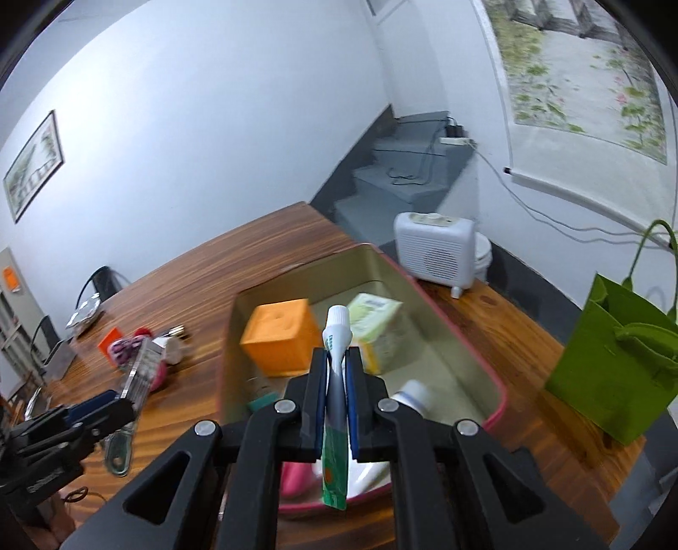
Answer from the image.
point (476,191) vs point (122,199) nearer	point (476,191)
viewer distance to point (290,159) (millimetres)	1704
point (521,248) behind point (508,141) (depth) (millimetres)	236
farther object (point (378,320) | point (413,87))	point (413,87)
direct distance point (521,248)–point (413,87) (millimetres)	1230
